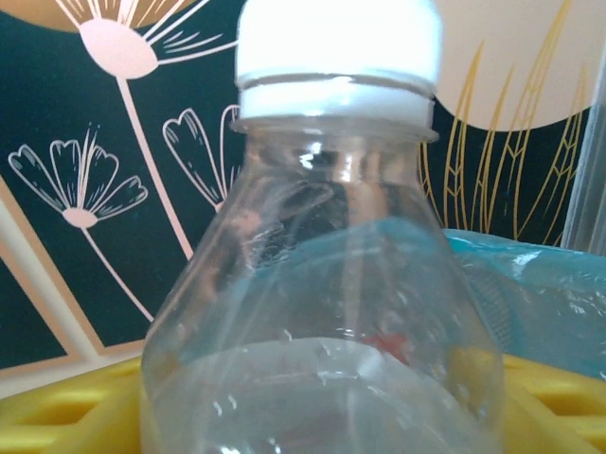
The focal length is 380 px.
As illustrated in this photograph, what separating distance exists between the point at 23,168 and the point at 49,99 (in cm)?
7.0

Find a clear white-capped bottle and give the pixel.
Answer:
(331,284)

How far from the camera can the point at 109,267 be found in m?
0.386

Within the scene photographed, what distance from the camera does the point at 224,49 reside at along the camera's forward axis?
0.304 metres

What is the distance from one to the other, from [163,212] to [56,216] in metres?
0.099

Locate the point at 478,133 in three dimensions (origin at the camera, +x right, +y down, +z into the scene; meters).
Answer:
(0.174, -0.096, 0.368)

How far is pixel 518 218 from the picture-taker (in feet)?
1.391

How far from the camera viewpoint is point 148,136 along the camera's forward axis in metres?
0.329

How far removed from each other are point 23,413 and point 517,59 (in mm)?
413

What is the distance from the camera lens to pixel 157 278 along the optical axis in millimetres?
400

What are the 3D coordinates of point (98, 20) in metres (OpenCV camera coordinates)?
(-0.156, -0.161, 0.283)

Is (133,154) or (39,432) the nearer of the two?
(39,432)

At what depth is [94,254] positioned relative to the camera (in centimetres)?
37.7

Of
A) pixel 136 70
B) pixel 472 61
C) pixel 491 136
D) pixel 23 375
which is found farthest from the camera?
pixel 23 375

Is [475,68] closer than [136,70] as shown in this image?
No

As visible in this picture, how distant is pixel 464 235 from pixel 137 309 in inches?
14.01

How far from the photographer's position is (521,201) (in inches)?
16.30

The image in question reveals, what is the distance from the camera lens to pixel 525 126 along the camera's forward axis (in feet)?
1.217
